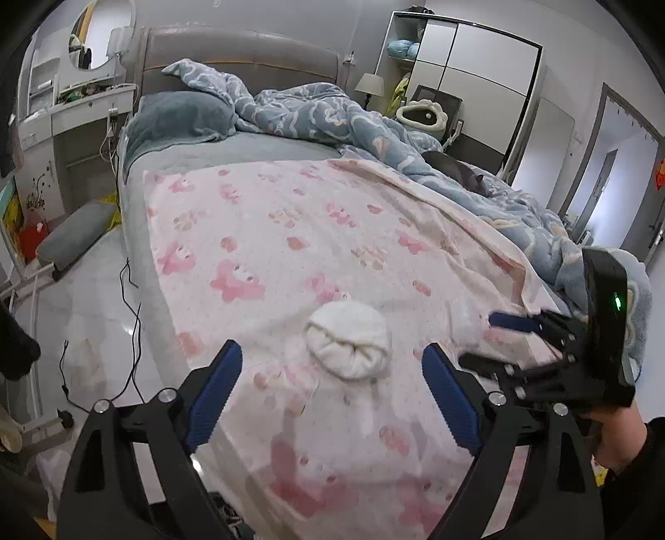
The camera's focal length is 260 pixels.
**Let me know whether the white crumpled wad exceeds 50 millimetres in width.**
yes

**What's nearer the camera in this picture, the rumpled blue duvet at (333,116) or the pink flower-print blanket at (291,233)?**
the pink flower-print blanket

**Work out how far the white crumpled wad is from the camera's viewpoint.**
approximately 190 millimetres

